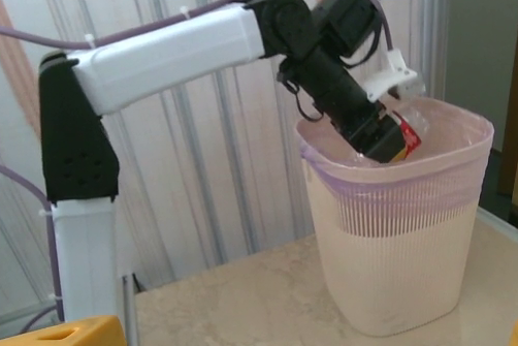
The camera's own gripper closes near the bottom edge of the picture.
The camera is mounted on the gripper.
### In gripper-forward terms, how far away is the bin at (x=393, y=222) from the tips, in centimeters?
36.8

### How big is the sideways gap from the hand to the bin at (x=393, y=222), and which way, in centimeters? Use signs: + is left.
-9.7

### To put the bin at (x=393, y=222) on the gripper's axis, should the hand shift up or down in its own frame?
down

